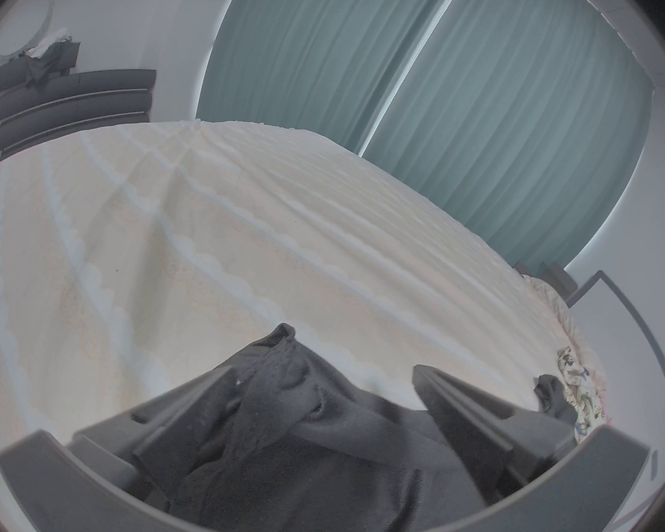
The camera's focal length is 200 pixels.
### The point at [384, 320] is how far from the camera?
17.6 cm

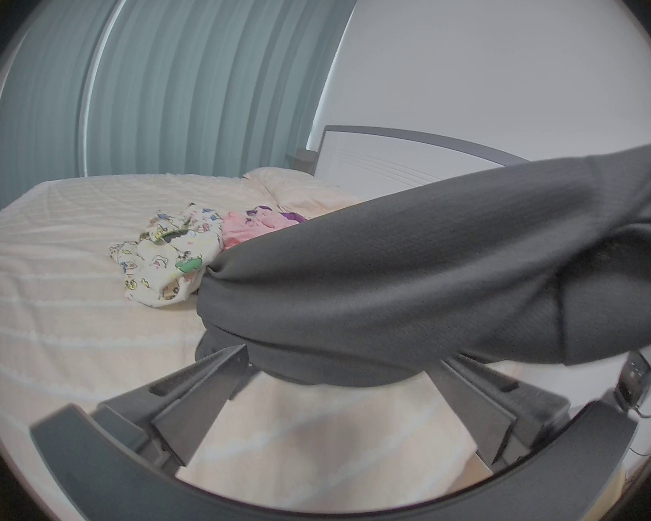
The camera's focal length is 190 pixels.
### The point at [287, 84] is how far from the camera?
110.6 cm

